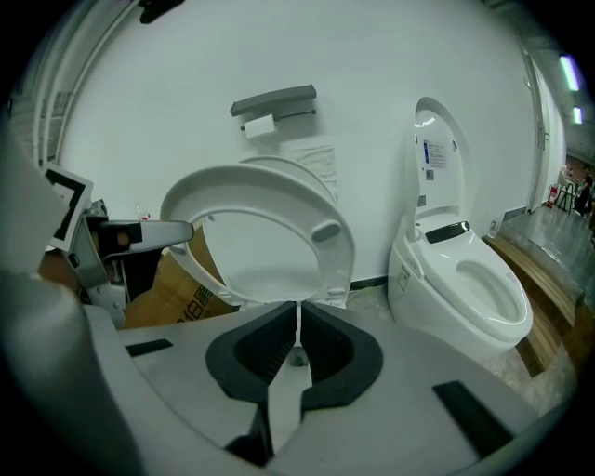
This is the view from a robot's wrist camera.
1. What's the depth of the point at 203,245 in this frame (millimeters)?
531 millimeters
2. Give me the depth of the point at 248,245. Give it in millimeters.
341 millimeters
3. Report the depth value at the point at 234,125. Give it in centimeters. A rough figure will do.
44 centimeters
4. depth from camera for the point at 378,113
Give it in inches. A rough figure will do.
16 inches
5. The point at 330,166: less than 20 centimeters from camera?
no
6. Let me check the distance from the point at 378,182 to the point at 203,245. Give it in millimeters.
801 millimeters
